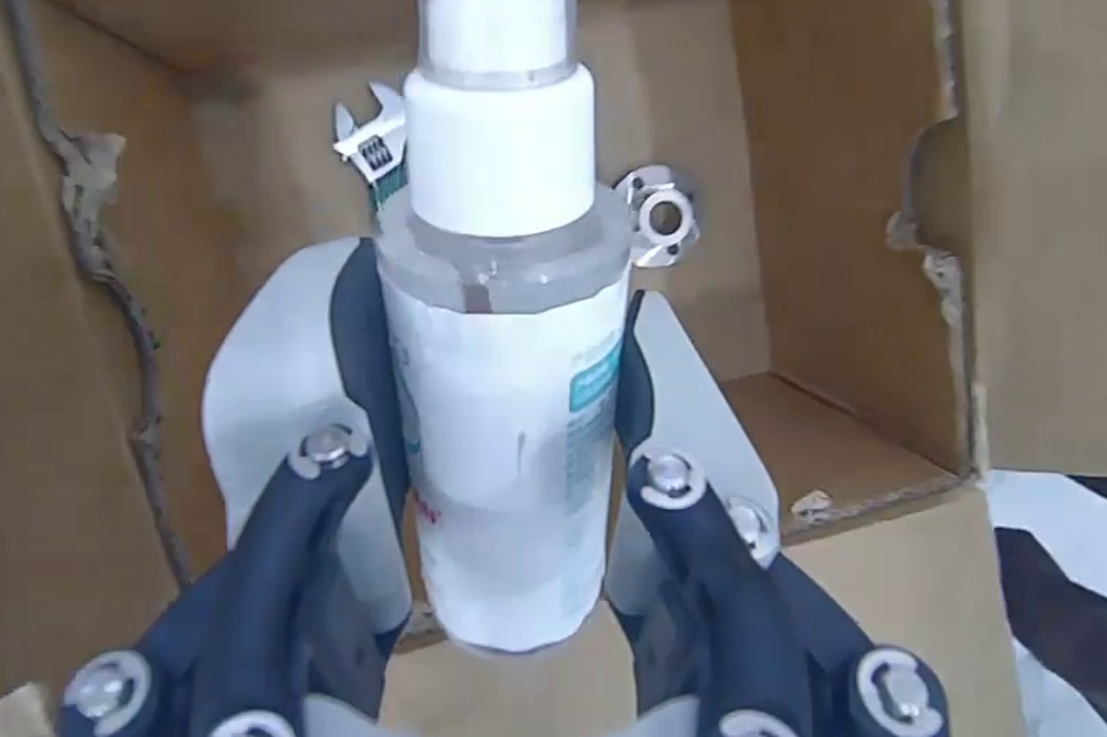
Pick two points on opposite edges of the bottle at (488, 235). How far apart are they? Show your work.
Physical size: about 3.8 cm
Edges: (377, 235), (628, 235)
Size in pixels = 628 - 377 = 251 px
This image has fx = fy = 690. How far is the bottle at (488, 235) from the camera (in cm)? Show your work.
Distance = focal length * physical size / size in pixels = 690 * 3.8 / 251 = 10.4 cm
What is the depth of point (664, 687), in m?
0.082
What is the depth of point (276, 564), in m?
0.078
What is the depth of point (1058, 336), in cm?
24.4
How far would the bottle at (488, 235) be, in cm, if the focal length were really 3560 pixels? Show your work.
Distance = focal length * physical size / size in pixels = 3560 * 3.8 / 251 = 53.9 cm
